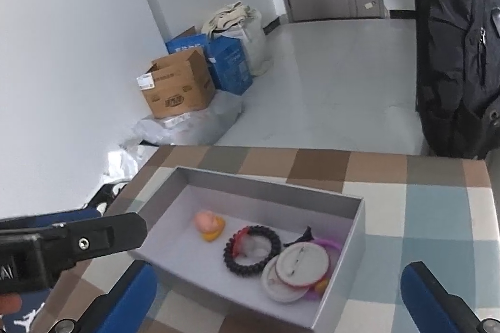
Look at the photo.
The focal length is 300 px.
The breadth of the white disc at (302, 265) is about 41 millimetres.
The white disc at (302, 265) sits 218 millimetres from the camera.
The box at (178, 84) and the white disc at (302, 265) sit about 1066 millimetres from each other.
Looking through the camera, the box at (178, 84) is about 1089 millimetres away.
